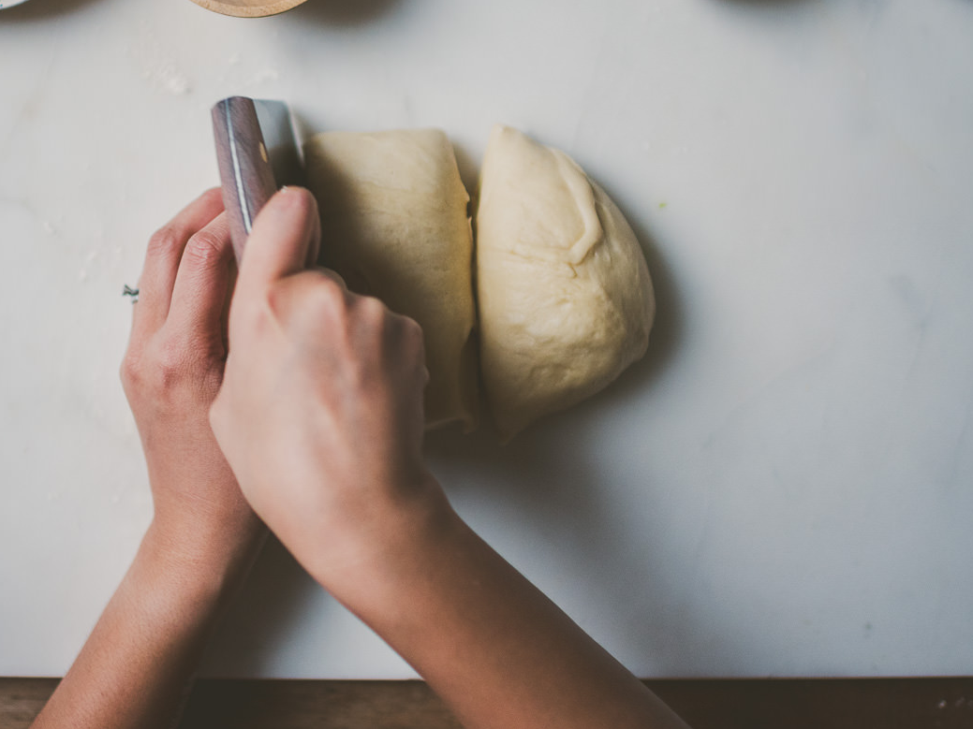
Q: From where this photo was taken, how far away is the surface at (686, 426) (centimeters)? A rough figure will do.
A: 36 centimeters.
Q: Estimate the distance from the camera to the surface at (456, 448). Answer in centimeters. A rough figure will do.
A: 36 centimeters.
Q: Camera-to-cut dough portion at (551, 284) range (centimeters)? A rough figure will do.
A: 31 centimeters.
Q: Which is nearer to the camera, would you say: the surface at (405, 211) or the surface at (379, 504)?
A: The surface at (379, 504).
Q: Quick check: how far is the surface at (379, 504) from the cut dough portion at (551, 284) (centimeters)? A rough figure will do.
A: 11 centimeters.
Q: What is the Euclidean distance between the surface at (686, 426) and the surface at (405, 211) (centimeters)? A rough figure will do.
A: 14 centimeters.
